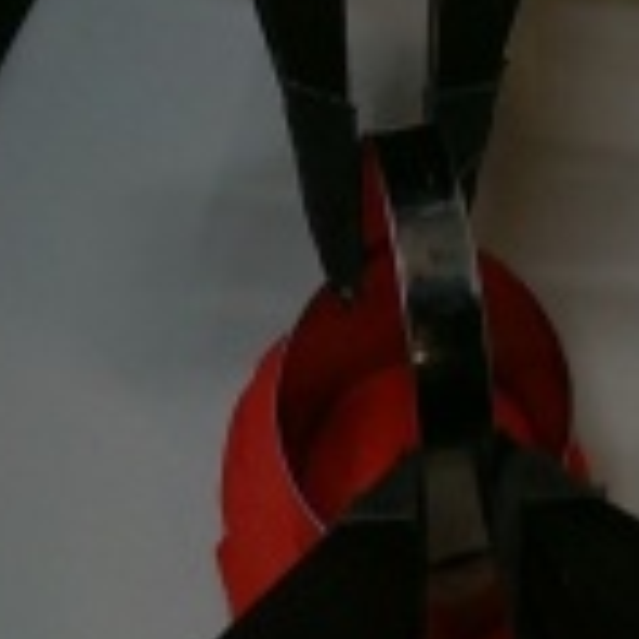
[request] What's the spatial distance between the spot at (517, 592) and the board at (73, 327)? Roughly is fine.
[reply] Best guess: 13 centimetres.
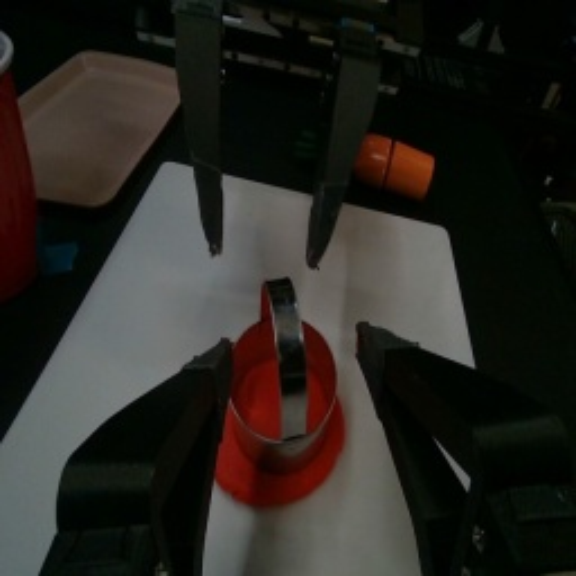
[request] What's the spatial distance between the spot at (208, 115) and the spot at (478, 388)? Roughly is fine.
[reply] Best guess: 14 centimetres.
